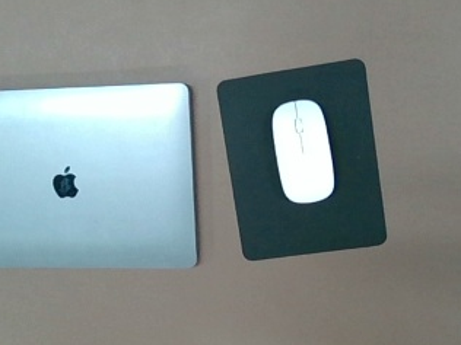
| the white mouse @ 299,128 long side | 113 mm |
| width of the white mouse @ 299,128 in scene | 60 mm |
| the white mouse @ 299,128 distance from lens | 611 mm |
